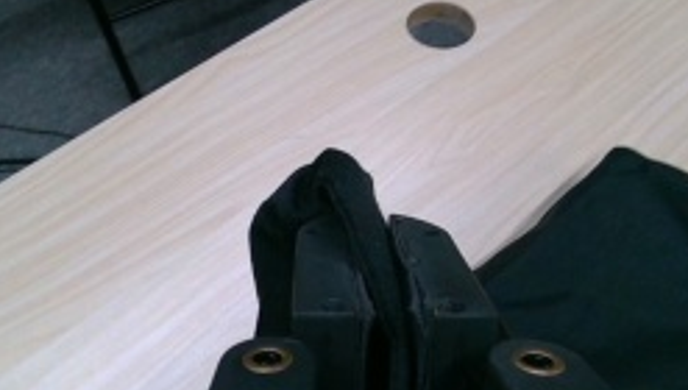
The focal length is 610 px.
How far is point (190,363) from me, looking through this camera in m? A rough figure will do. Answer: Approx. 0.31 m.
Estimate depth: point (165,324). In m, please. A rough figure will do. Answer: Approx. 0.32 m.
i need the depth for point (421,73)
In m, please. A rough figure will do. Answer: Approx. 0.43 m.
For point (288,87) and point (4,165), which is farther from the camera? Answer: Point (4,165).
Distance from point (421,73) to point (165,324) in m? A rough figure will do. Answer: Approx. 0.24 m.
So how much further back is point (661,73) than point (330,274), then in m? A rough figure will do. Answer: Approx. 0.34 m.
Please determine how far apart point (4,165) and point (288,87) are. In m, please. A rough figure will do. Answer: Approx. 0.96 m.
